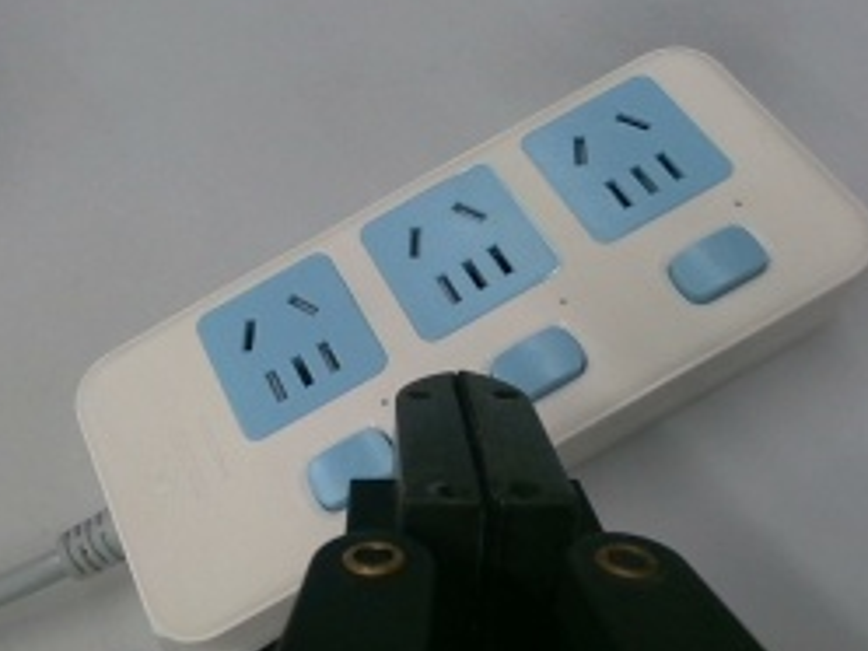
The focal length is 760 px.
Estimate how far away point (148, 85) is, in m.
0.25
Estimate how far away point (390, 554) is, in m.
0.07
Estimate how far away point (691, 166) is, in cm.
16.3
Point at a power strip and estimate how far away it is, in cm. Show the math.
Position in the image: (621, 246)
Edge pixels: (121, 531), (802, 150)
Span in the image = √((802 − 121)² + (531 − 150)²) = 780 px
True span ≈ 16.4 cm
Distance from the camera = focal length × true span / span in the image = 760 × 16.4 / 780 = 16.0 cm
